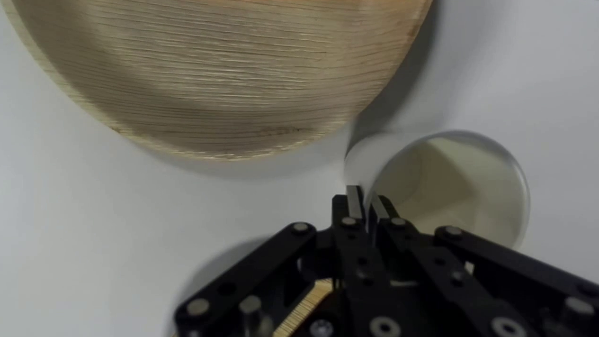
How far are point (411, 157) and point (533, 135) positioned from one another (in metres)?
0.08

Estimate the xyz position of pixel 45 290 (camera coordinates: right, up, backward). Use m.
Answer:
(-0.200, -0.096, -0.253)

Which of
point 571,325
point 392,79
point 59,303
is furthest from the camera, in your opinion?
point 59,303

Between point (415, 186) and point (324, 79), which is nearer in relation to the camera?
point (324, 79)

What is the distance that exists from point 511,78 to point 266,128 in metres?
0.17

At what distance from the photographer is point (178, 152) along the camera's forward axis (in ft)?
0.67

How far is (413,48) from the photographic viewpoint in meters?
0.21

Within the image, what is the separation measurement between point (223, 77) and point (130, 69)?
61 millimetres

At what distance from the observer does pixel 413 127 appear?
0.739 feet

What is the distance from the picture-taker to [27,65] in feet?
0.71

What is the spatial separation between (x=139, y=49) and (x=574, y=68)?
0.938 feet

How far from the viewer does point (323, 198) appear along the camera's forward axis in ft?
0.78

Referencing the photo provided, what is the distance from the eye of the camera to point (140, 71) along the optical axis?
214 mm

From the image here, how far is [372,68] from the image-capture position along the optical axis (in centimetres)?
19.4

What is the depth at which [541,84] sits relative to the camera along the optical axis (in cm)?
21.9

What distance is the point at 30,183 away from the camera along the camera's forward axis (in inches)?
9.21

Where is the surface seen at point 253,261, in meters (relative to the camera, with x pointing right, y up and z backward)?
(-0.015, -0.030, -0.103)

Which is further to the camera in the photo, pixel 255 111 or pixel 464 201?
pixel 255 111

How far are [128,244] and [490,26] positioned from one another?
296 millimetres

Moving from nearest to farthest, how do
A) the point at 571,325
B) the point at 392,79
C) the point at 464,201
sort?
1. the point at 571,325
2. the point at 464,201
3. the point at 392,79

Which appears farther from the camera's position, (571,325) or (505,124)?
(505,124)

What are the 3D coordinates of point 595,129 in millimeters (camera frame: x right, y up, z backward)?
(202, 27, -225)

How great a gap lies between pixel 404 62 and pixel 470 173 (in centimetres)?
8.3
